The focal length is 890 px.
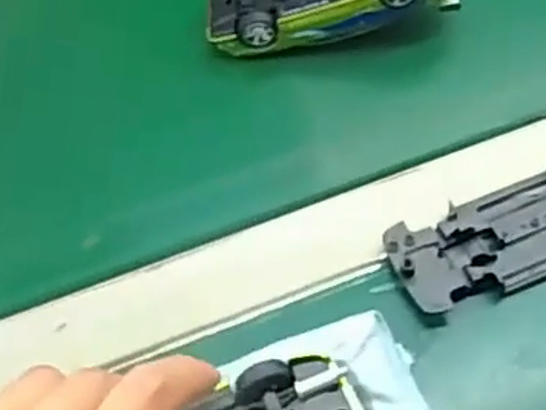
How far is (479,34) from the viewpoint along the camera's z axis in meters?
0.50

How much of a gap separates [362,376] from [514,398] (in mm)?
65

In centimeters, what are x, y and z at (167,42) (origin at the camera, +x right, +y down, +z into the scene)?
(-6.3, -9.8, 53.1)

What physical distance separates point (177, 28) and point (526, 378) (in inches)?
11.48

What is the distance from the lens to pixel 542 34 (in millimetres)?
496

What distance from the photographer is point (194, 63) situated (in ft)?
1.73

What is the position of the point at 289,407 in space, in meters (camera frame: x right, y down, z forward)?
(0.006, 0.070, 0.314)

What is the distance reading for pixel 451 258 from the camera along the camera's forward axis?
39.4 cm

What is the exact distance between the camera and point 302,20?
455 mm

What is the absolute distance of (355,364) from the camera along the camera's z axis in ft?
1.12

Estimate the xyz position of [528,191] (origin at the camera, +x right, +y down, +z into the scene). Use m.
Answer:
(0.118, -0.007, 0.409)

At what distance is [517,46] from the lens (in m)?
0.50

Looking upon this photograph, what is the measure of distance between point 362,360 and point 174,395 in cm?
9.9

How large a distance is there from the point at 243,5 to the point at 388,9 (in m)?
0.08

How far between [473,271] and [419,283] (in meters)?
0.02

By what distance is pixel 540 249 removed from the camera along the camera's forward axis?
0.39 m

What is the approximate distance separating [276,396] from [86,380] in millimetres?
67

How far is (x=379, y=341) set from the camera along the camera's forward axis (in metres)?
0.35
